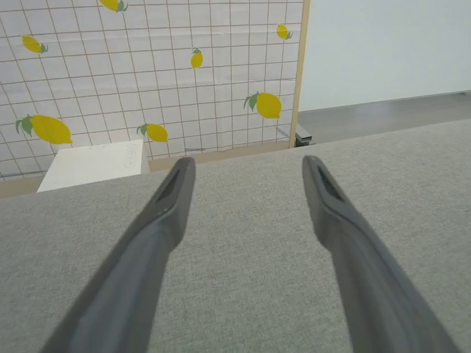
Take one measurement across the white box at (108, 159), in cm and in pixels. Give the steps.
Physical span: about 22.7 cm
Endpoints: (48, 171), (145, 153)
Span in pixels = sqrt((145 - 48)^2 + (171 - 153)^2) = 99 px
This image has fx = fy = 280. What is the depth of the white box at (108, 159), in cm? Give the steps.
Depth = focal length * physical span / span in pixels = 280 * 22.7 / 99 = 64.2 cm
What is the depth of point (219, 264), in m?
0.188
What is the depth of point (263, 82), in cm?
77.7
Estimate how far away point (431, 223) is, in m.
0.217
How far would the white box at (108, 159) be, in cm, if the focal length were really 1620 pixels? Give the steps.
Depth = focal length * physical span / span in pixels = 1620 * 22.7 / 99 = 371.5 cm
